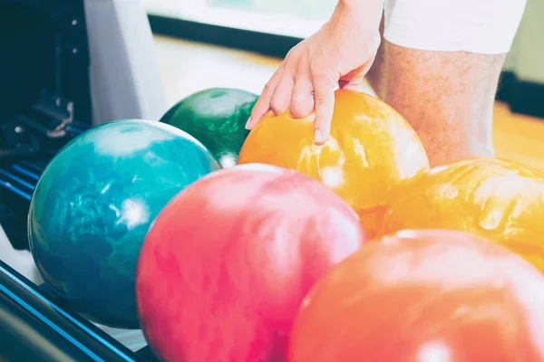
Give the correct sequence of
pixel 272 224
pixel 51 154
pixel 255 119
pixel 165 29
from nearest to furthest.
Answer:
pixel 272 224, pixel 255 119, pixel 51 154, pixel 165 29

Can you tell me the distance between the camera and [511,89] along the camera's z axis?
2.91 m

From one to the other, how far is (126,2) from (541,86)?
216 cm

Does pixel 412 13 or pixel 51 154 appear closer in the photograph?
pixel 412 13

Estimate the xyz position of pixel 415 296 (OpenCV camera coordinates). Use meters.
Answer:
(0.12, 0.09, 0.47)

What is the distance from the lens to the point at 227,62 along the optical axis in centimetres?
373

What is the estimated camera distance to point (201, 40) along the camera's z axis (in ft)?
14.5

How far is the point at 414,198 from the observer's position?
30.1 inches

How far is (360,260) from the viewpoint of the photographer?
507 millimetres

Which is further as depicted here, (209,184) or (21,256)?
(21,256)

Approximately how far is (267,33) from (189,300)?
3.55 meters

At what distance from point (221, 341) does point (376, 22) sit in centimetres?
63

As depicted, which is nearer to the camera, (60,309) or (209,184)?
(209,184)

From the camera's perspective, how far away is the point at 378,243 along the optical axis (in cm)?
52

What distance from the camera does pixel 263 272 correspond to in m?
0.56

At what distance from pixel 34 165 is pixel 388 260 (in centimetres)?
123

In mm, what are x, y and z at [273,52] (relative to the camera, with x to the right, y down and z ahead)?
(9, -876, 3951)

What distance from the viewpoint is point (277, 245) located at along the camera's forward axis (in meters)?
0.57

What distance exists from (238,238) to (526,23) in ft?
8.88

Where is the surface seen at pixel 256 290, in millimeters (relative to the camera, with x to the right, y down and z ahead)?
(-15, 106, 558)

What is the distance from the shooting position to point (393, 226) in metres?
0.77

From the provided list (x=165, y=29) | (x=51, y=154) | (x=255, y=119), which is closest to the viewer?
(x=255, y=119)

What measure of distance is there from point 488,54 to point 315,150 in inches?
26.6
